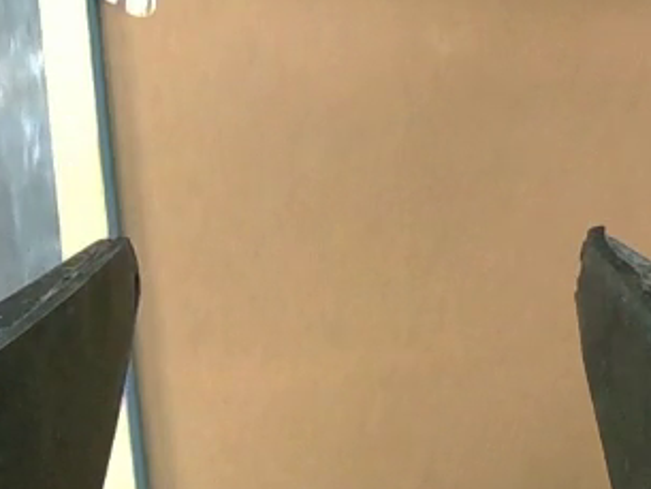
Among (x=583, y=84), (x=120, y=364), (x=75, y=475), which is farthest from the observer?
(x=583, y=84)

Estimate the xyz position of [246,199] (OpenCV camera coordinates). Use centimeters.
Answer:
(-2.3, -1.4, 28.2)

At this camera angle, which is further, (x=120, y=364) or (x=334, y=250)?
(x=334, y=250)

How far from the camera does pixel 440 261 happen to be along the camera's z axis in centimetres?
27.9

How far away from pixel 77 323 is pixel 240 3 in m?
0.18

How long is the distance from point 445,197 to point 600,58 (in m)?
0.07

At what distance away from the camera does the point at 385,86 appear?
281 mm

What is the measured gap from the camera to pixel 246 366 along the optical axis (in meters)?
0.28

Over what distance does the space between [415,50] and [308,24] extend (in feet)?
0.11

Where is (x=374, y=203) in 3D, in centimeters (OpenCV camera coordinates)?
(1.5, -1.3, 28.0)

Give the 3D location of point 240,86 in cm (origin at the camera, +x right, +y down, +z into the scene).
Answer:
(-2.6, -4.9, 28.3)

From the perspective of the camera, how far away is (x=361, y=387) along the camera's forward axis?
279 millimetres

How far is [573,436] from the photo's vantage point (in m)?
0.28

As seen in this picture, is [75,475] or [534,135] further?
[534,135]

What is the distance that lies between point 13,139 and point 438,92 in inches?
5.31

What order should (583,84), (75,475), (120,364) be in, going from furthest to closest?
(583,84)
(120,364)
(75,475)

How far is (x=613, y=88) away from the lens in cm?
27.8

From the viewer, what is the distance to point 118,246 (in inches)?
5.58

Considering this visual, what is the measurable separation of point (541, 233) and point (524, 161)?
0.02 m

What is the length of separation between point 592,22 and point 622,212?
6.0 cm

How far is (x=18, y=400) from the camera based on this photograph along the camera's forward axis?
0.333ft

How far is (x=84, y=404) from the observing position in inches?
4.94
